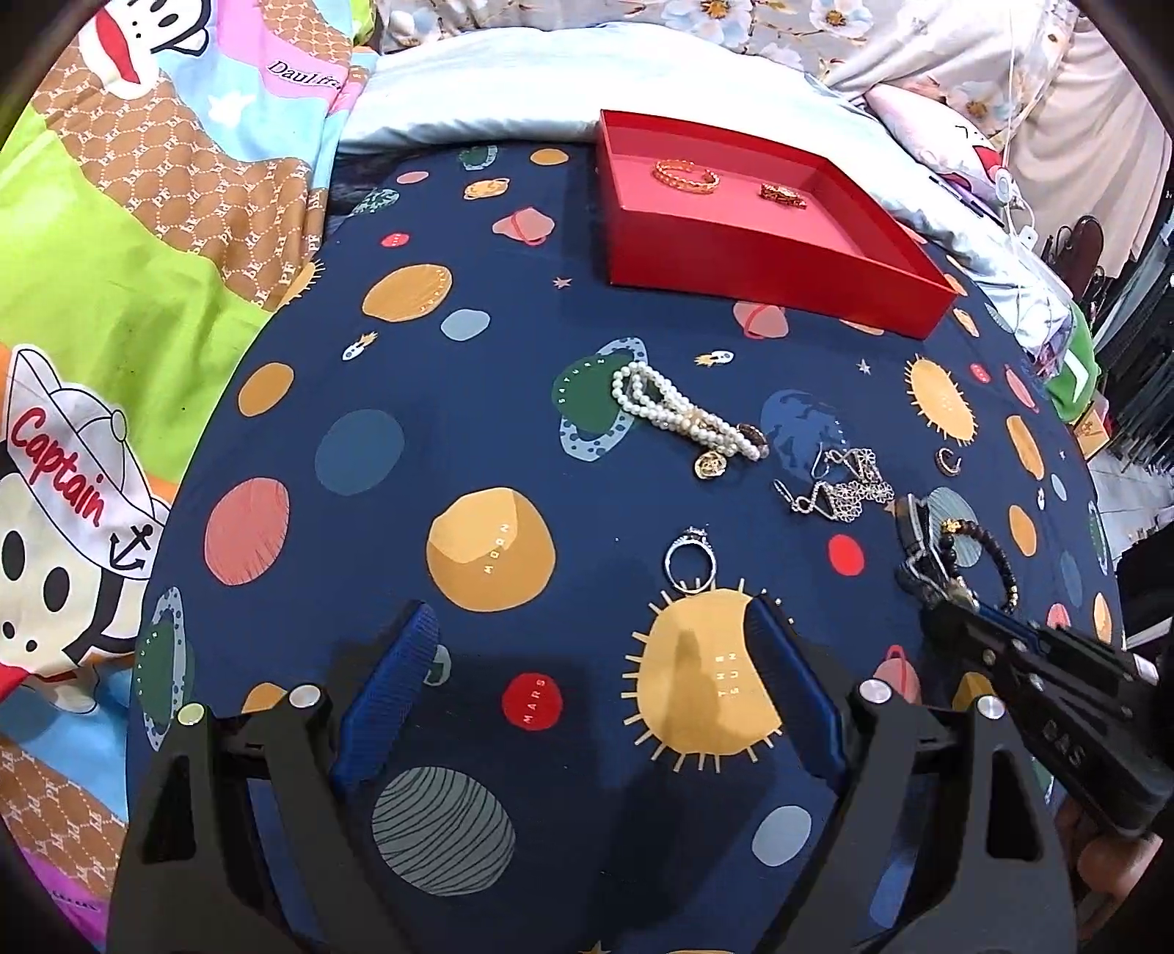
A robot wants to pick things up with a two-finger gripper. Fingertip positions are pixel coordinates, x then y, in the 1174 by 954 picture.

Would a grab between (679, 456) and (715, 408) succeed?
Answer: Yes

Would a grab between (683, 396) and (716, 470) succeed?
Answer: No

